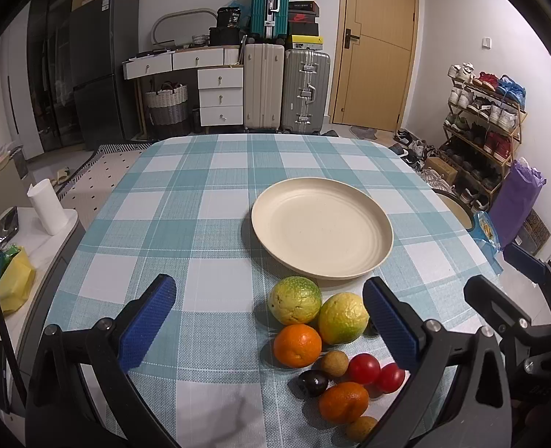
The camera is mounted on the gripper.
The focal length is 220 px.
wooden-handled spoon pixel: No wooden-handled spoon in this image
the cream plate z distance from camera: 35.3 cm
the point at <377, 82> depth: 208.3 cm
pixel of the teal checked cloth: <187, 209>
